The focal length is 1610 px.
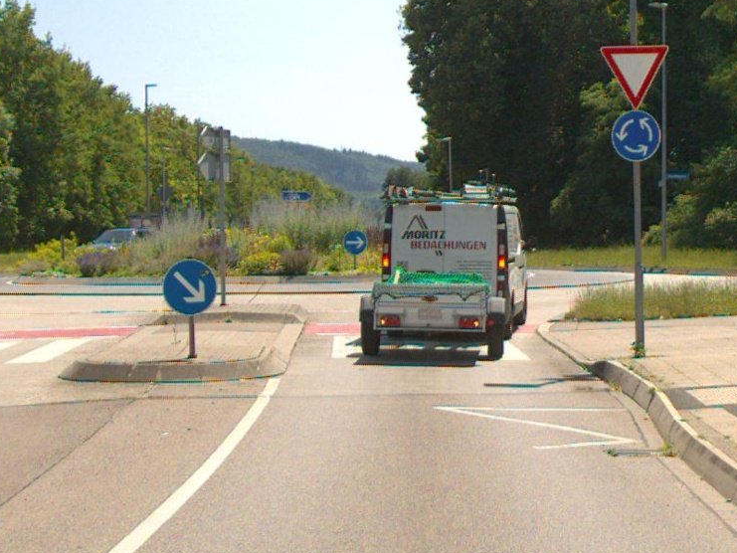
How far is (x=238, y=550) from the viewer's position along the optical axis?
26.7 feet

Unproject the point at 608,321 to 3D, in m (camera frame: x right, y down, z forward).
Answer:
(4.04, 0.72, 26.86)

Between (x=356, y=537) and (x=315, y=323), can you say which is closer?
(x=356, y=537)

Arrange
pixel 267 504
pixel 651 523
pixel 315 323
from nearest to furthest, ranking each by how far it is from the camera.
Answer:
pixel 651 523
pixel 267 504
pixel 315 323

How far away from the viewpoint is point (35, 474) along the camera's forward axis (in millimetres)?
10688

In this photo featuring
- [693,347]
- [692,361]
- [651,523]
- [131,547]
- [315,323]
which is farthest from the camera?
[315,323]

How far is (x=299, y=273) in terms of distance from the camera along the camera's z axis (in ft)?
126

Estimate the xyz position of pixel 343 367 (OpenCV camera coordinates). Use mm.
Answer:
(-277, 1012, 18796)

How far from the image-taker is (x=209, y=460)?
1135cm

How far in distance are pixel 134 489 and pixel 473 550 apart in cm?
274

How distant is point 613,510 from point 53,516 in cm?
320

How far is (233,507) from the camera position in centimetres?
940

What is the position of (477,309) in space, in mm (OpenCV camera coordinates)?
(1314, 379, 19121)

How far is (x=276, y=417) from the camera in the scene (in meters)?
14.2

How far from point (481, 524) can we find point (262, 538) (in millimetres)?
1247

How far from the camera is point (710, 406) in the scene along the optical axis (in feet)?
44.5

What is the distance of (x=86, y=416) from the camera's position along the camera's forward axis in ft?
47.1

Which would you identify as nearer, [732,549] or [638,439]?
[732,549]

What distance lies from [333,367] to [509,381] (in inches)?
92.1

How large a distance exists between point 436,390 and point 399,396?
91 cm

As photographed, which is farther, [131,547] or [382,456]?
[382,456]

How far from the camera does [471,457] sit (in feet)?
38.5

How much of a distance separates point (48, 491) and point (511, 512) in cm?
285
